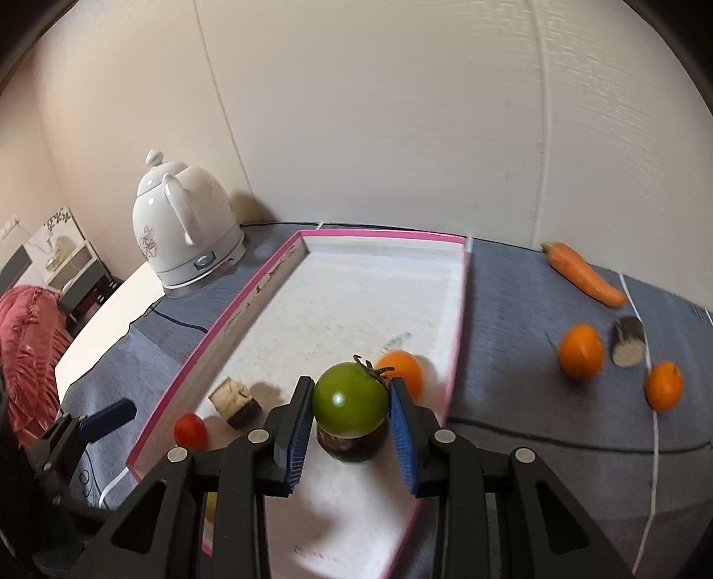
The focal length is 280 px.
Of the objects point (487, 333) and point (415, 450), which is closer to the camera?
point (415, 450)

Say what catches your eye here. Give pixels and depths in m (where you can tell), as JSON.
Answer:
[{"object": "carrot", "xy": [583, 274], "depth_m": 0.189}, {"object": "green tomato", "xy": [349, 399], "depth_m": 0.101}, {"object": "red tomato", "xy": [190, 430], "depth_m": 0.155}, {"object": "white kettle", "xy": [186, 232]}, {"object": "cut eggplant chunk", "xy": [235, 401], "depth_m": 0.162}]

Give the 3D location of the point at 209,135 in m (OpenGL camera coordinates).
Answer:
(-0.225, 0.279, -0.328)

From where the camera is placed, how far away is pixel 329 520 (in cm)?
12.3

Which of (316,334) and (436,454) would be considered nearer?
(436,454)

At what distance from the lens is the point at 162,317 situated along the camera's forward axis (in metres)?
0.300

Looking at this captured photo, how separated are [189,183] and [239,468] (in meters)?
0.333

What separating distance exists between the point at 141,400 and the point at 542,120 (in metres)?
0.471

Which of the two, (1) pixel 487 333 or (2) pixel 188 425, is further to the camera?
(1) pixel 487 333

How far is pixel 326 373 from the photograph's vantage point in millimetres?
113

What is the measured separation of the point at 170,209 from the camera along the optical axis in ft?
0.850

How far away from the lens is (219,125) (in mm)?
309

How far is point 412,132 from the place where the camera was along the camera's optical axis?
0.230 metres

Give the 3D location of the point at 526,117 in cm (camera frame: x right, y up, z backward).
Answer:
(16.1, 17.6, -16.3)

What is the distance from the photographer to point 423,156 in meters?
0.245

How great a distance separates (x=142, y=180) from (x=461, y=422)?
17.25 inches

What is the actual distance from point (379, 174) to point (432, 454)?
28.9 centimetres

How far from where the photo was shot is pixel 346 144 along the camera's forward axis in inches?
10.71
